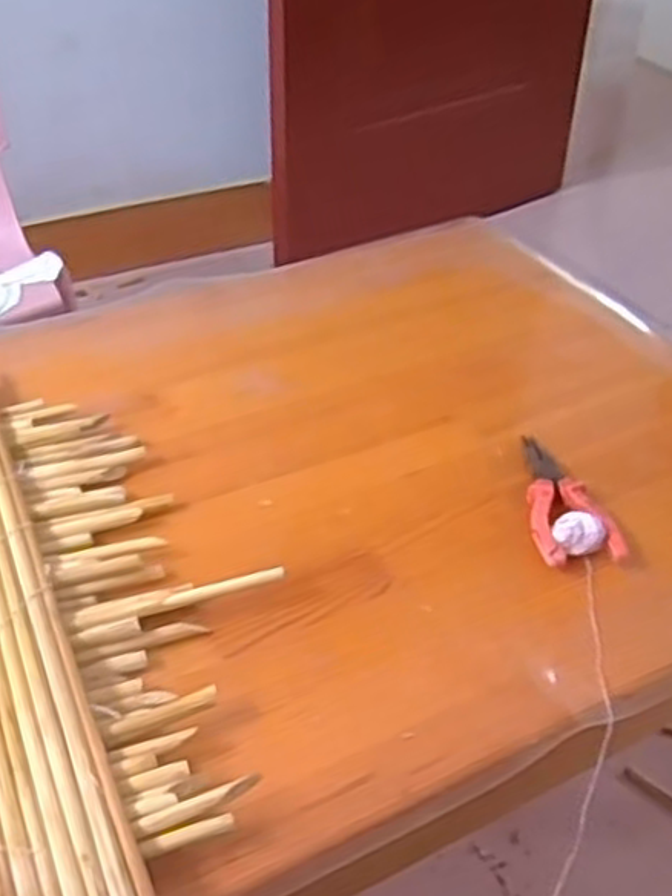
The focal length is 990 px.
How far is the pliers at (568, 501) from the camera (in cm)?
72.6
